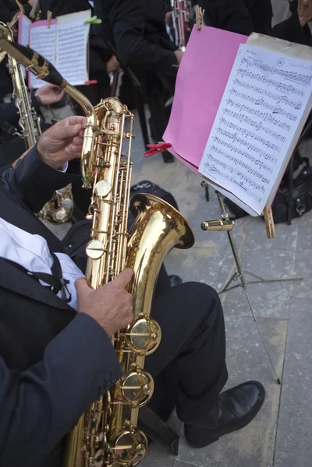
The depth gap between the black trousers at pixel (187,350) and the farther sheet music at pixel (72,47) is 1.05 m.
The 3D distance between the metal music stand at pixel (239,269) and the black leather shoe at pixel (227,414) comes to 0.42 m.
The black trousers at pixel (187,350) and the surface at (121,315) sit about 0.30 m from each other.
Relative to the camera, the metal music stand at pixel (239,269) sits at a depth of 1.86 m.
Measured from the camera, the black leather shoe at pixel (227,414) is 1.81 m away.
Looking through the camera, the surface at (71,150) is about 1.76 m away.
